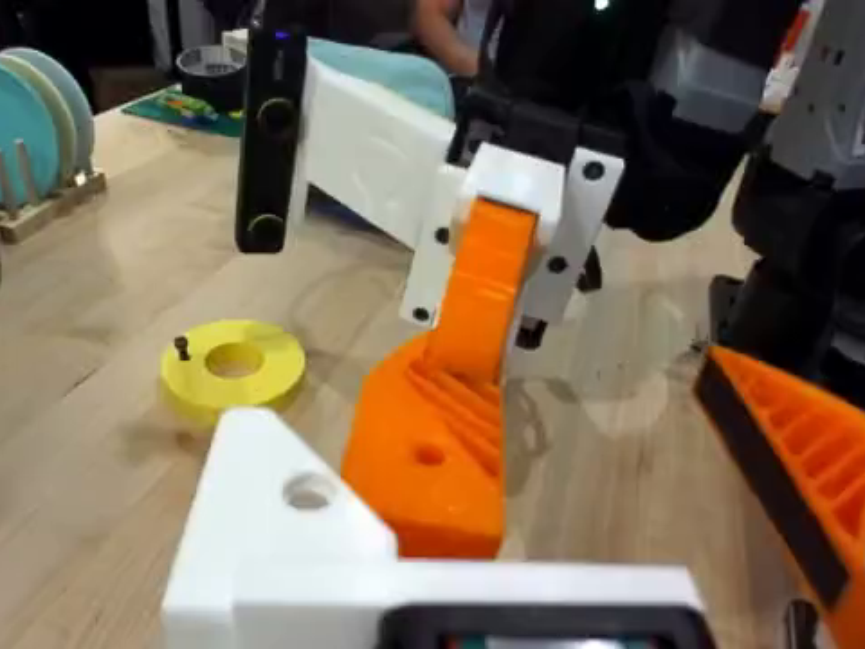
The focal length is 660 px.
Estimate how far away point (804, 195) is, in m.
0.385
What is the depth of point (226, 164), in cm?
70.8
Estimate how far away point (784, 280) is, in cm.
42.5
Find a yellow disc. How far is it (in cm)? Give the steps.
Position in the image: (244, 368)
Edges: (163, 385), (302, 351)
Size in the image = sqrt((302 - 163)**2 + (385 - 351)**2) = 143 px
True size ~ 8.7 cm
Distance from the camera = focal length * true size / size in the image = 660 * 8.7 / 143 = 40.2 cm
